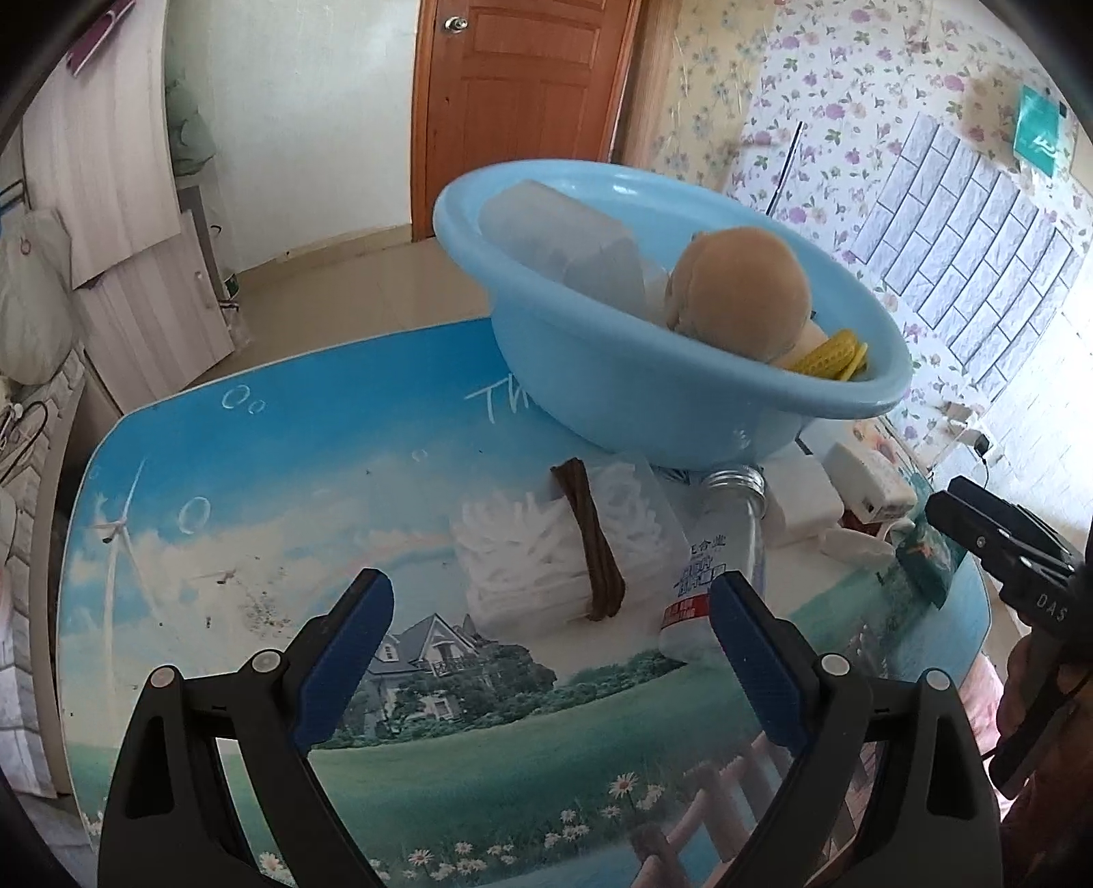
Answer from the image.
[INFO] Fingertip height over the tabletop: 3.0 centimeters
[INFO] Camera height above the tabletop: 15.3 centimeters
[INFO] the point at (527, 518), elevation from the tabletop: 2.6 centimeters
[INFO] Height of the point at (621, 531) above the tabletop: 3.3 centimeters
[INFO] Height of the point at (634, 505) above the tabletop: 3.2 centimeters
